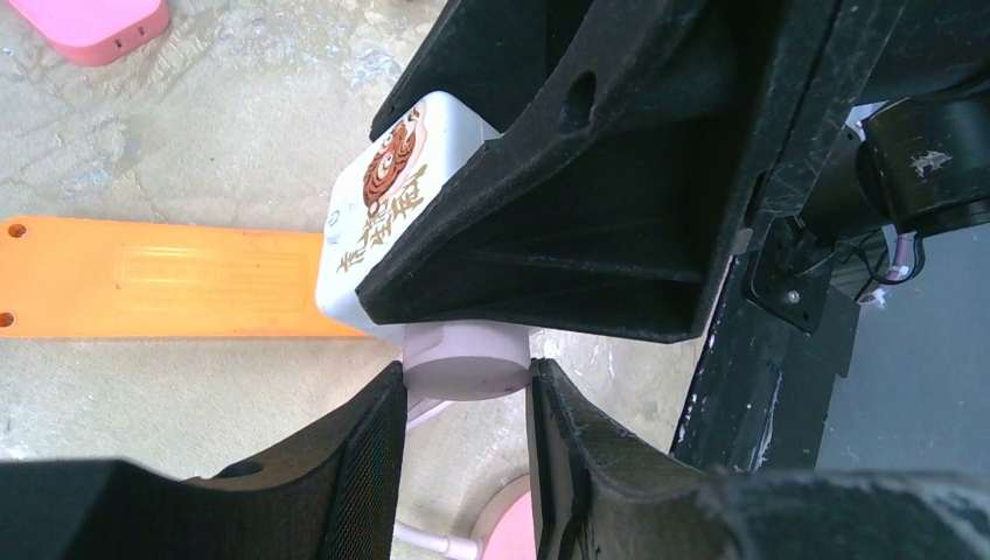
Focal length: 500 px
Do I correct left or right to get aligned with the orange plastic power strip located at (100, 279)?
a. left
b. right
a.

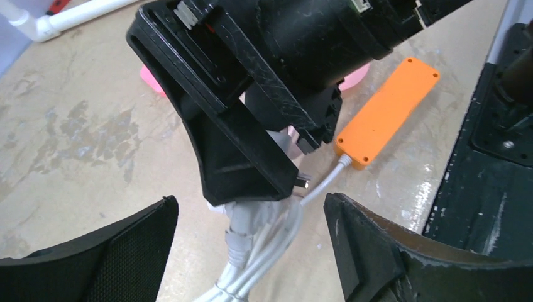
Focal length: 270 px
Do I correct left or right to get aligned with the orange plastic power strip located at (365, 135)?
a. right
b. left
a.

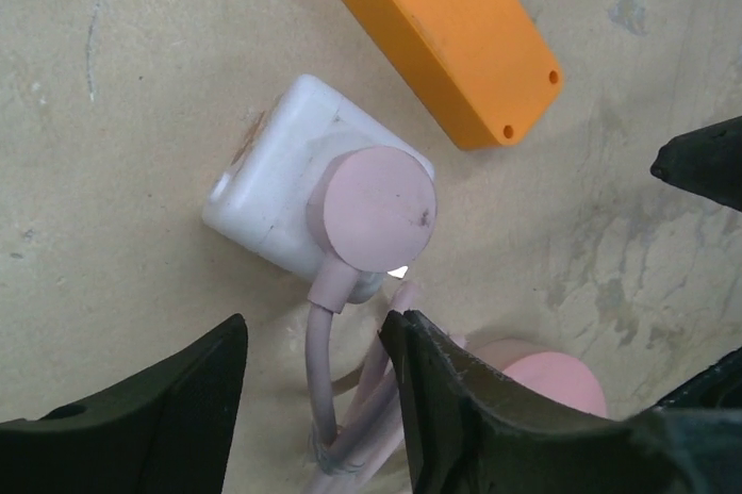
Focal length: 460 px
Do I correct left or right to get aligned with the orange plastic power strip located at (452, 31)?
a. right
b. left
a.

